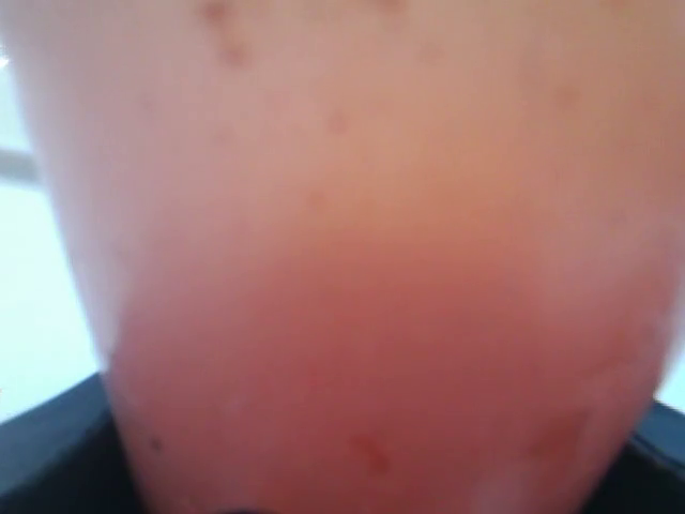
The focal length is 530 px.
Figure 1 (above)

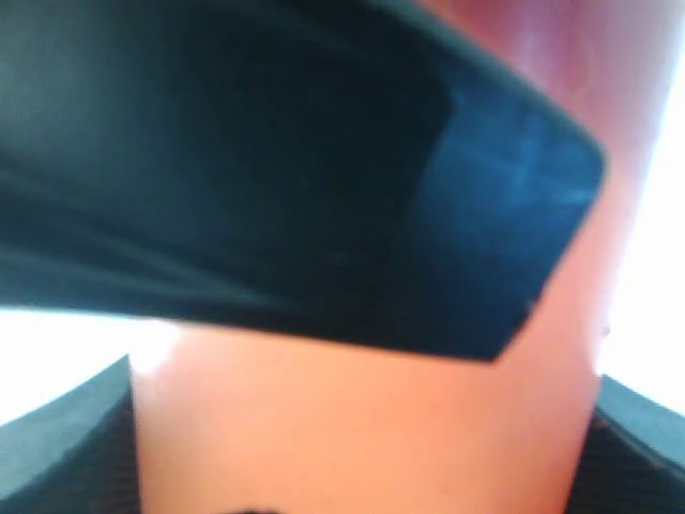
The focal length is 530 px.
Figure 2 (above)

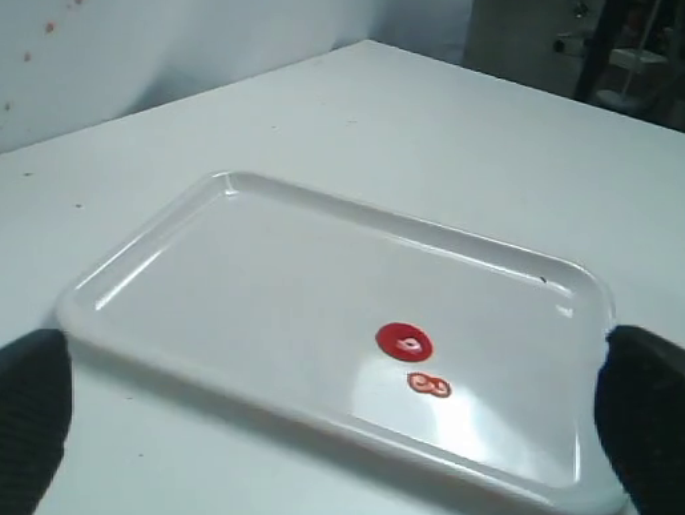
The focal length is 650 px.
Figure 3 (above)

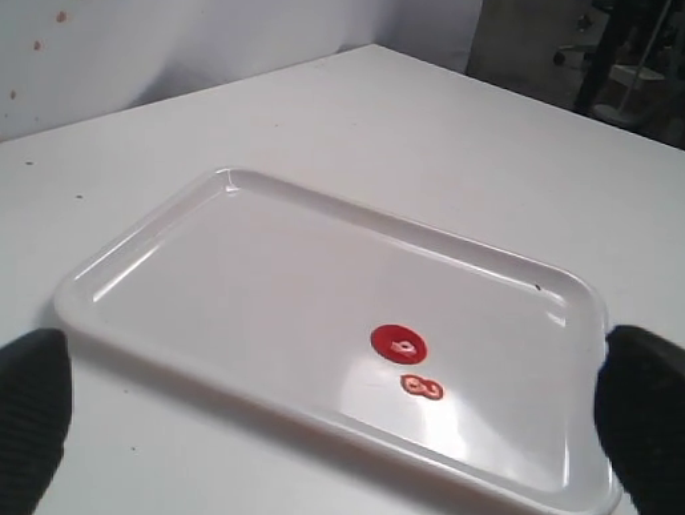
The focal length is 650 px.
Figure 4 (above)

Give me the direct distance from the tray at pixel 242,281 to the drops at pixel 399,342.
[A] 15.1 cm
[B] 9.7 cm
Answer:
B
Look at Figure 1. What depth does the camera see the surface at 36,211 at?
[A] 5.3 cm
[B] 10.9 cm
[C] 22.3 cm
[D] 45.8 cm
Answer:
C
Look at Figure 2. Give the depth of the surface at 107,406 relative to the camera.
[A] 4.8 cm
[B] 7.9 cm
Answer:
B
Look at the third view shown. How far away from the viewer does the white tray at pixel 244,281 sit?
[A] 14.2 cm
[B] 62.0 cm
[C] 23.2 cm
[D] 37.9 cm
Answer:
D
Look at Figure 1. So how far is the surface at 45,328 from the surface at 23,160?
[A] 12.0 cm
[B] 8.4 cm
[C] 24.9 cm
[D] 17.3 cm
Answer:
A
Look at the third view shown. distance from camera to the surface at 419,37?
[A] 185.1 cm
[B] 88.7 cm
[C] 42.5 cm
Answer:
B
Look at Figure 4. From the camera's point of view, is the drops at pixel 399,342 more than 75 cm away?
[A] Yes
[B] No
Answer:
B
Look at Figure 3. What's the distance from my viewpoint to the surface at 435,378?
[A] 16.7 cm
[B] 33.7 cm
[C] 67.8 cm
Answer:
B
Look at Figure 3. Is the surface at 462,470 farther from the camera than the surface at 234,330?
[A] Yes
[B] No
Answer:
B
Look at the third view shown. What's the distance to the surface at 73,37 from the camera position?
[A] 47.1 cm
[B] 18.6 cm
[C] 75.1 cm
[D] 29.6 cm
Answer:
A
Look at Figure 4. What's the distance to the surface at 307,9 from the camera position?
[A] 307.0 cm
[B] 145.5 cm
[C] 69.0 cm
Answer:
C
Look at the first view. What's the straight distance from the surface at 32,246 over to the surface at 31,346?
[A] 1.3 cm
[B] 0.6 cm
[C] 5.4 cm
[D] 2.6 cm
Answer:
C
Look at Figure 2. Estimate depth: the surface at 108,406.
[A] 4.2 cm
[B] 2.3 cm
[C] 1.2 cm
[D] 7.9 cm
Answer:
D
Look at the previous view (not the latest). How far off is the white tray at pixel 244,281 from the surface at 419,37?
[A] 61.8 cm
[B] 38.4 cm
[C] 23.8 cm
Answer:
A
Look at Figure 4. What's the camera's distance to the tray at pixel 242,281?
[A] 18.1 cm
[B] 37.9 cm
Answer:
B
